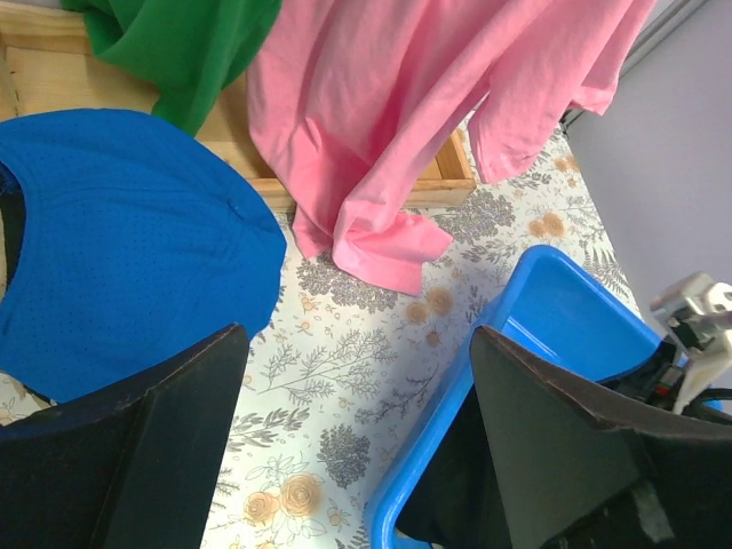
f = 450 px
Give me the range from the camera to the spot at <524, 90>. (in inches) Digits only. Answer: 12.7
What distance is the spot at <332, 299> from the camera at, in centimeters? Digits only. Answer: 53.7
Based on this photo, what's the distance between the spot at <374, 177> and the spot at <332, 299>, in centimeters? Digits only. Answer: 17.4
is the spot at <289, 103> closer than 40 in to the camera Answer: Yes
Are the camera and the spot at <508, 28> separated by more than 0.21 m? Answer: Yes
